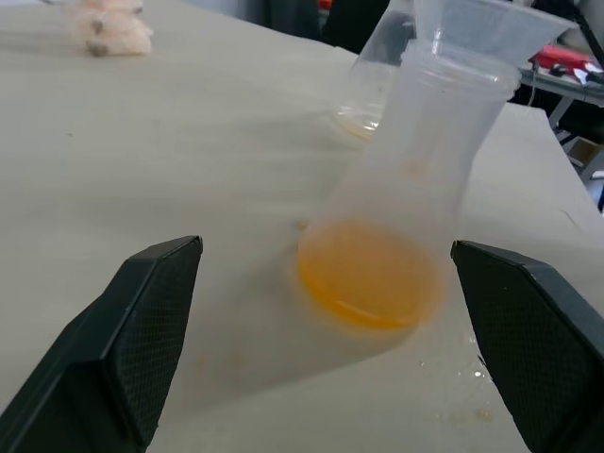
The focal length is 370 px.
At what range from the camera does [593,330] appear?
60 millimetres

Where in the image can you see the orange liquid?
(369, 276)

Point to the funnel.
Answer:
(481, 27)

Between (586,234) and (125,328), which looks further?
(586,234)

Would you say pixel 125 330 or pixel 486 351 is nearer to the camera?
pixel 125 330

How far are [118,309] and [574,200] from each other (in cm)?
46.6

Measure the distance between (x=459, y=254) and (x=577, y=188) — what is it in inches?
16.73

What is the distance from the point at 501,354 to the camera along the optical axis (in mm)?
78

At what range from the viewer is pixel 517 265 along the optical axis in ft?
0.246

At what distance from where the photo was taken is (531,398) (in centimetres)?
6.8

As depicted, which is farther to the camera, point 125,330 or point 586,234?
point 586,234

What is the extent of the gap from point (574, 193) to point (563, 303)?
0.431 meters

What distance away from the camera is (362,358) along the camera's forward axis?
17.8 cm

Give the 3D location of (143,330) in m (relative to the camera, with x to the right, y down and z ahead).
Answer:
(-0.028, 0.018, 0.065)

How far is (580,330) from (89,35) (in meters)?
0.553

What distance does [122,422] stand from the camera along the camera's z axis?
2.43 inches

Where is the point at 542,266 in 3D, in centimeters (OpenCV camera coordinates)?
(4.9, 0.8, 7.4)

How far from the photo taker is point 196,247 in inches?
3.85

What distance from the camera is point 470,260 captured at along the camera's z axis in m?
0.095
